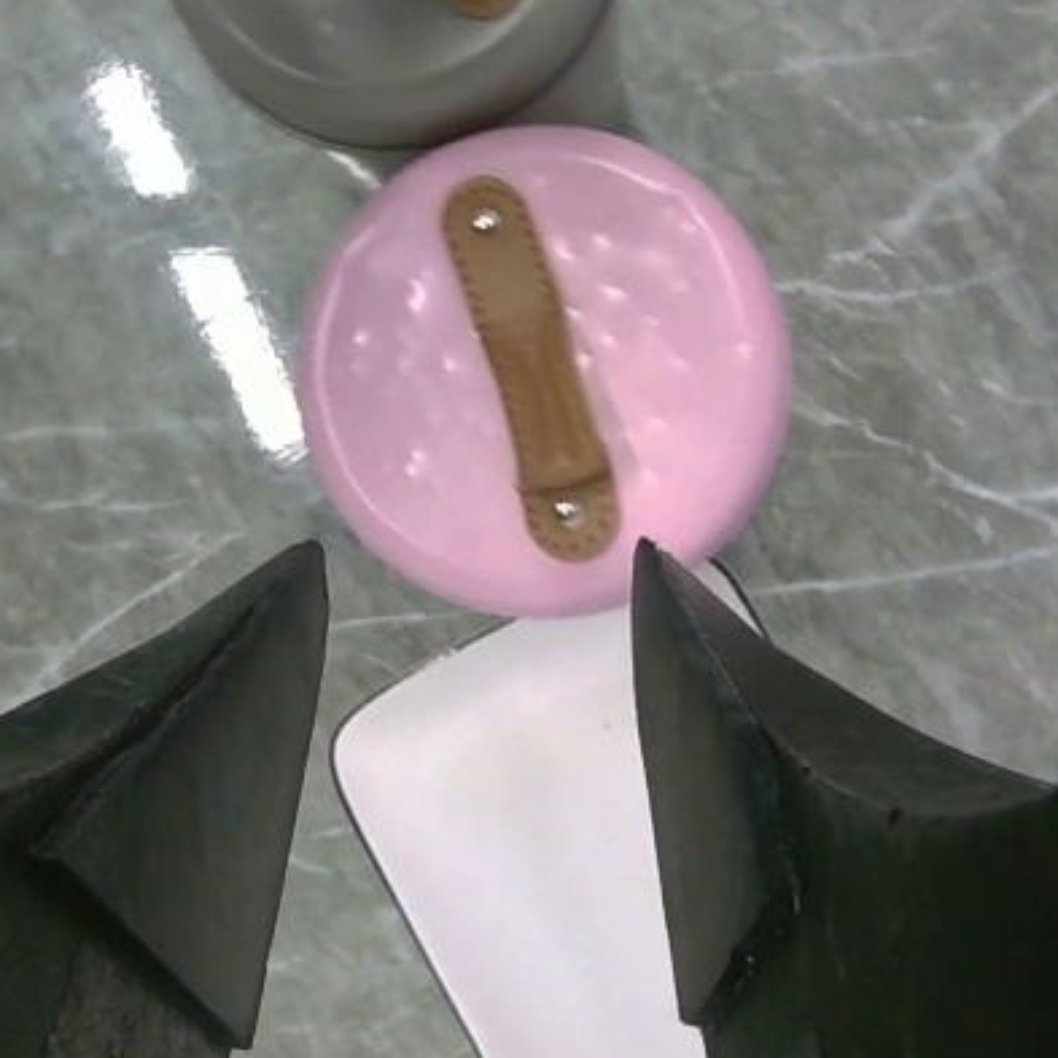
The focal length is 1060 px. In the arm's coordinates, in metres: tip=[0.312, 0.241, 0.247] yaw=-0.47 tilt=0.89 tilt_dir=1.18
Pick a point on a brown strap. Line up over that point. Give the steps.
Brown strap: at (572, 504)
Where the gripper would land: (522, 531)
Error right in the image ≈ 0.011 m
Error up in the image ≈ 0.005 m
Image right, in the arm's axes = (cos(yaw), sin(yaw)) = (cos(-0.47), sin(-0.47)) = (0.892, -0.453)
Image up, in the arm's axes = (-sin(yaw), cos(yaw)) = (0.453, 0.892)
Move = error right × image right + error up × image up = 0.011 × (0.892, -0.453) + 0.005 × (0.453, 0.892) = (0.012, -0.001) m
New position = tip + move = (0.312, 0.241) + (0.012, -0.001) = (0.324, 0.240) m
Distance to move = √(0.012² + (-0.001)²) = 0.012 m
Lined up already (within 0.02 m)? 0.012 < 0.02, so yes
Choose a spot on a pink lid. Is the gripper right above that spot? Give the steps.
Pink lid: at (660, 275)
Where the gripper would land: (522, 531)
Error right in the image ≈ 0.029 m
Error up in the image ≈ 0.053 m
Image right, in the arm's axes = (cos(yaw), sin(yaw)) = (cos(-0.47), sin(-0.47)) = (0.892, -0.453)
Image up, in the arm's axes = (-sin(yaw), cos(yaw)) = (0.453, 0.892)
Move = error right × image right + error up × image up = 0.029 × (0.892, -0.453) + 0.053 × (0.453, 0.892) = (0.050, 0.034) m
New position = tip + move = (0.312, 0.241) + (0.050, 0.034) = (0.362, 0.275) m
Distance to move = √(0.050² + 0.034²) = 0.060 m
Lined up (within 0.02 m)? 0.060 ≥ 0.02, so no
